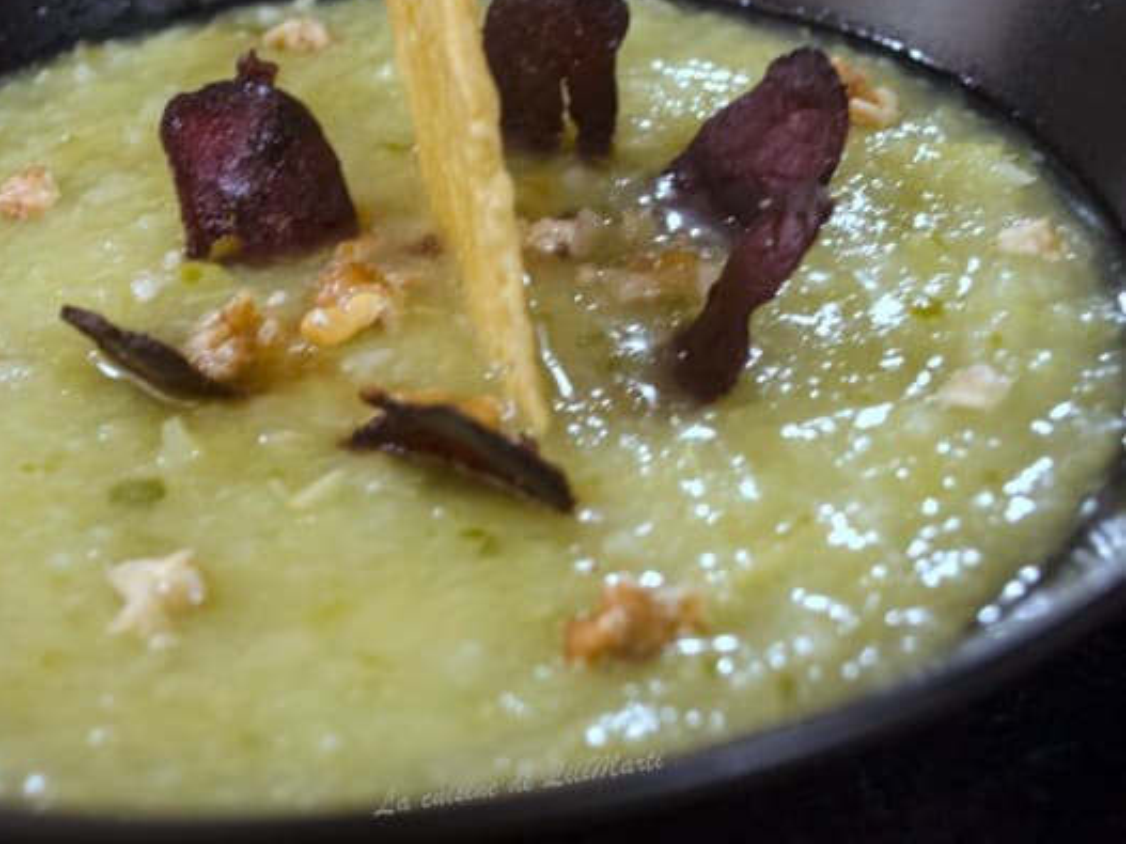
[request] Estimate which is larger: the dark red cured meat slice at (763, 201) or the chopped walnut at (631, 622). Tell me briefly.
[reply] The dark red cured meat slice, by longest dimension.
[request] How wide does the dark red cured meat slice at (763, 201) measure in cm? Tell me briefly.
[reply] Around 2.1cm, I'd say.
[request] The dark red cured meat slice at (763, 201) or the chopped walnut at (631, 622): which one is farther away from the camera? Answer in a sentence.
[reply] That's the dark red cured meat slice.
